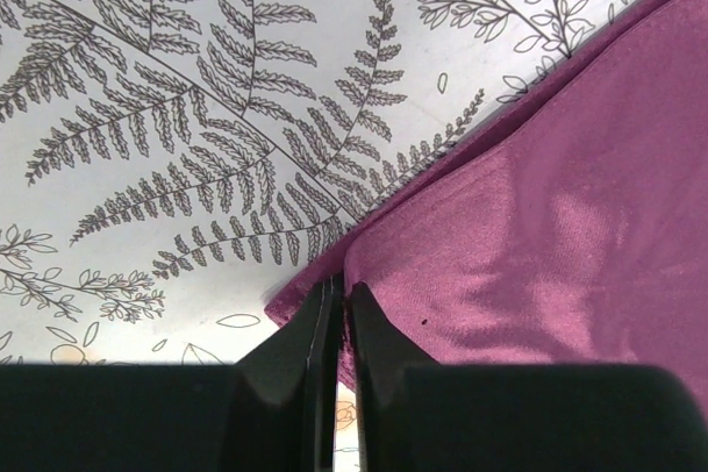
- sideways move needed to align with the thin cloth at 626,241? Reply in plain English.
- My estimate is 0.092m right.
